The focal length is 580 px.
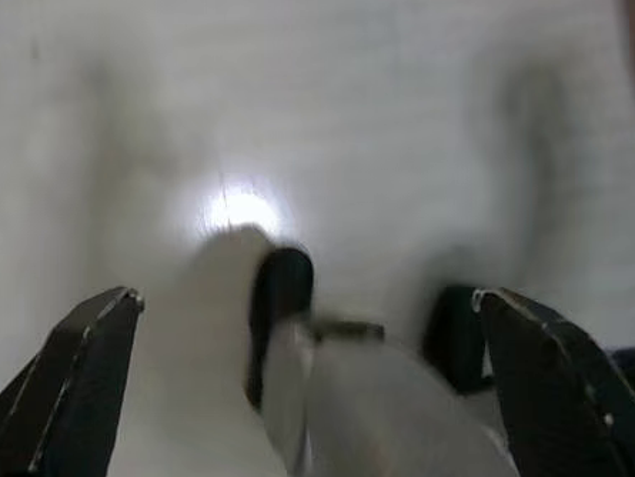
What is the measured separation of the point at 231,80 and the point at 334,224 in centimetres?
18.6

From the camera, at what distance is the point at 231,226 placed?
59.6 cm

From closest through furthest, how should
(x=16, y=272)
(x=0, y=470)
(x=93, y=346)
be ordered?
(x=0, y=470)
(x=93, y=346)
(x=16, y=272)

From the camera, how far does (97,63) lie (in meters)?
0.56

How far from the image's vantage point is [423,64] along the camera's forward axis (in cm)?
65.0

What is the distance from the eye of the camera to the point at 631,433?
0.249ft

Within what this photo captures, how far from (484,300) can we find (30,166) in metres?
0.54

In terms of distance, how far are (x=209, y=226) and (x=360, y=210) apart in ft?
0.54

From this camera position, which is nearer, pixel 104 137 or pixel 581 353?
pixel 581 353

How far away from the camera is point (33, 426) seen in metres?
0.07

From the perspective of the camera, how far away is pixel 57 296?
0.56m

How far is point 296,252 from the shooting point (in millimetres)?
596

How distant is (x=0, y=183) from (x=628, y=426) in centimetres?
58.7

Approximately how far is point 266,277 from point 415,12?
338 mm

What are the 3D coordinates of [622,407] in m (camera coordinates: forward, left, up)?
(0.079, -0.039, -0.022)

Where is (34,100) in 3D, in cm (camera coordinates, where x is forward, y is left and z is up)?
(54.2, 27.6, 13.5)

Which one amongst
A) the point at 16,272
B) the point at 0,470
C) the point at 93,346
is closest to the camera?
the point at 0,470

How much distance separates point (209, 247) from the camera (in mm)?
590

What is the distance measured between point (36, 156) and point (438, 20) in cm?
45.6

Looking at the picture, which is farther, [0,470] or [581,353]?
[581,353]

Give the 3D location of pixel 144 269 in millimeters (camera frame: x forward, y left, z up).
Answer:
(576, 174, -31)

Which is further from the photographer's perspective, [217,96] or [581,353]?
[217,96]

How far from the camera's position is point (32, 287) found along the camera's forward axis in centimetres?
55.7
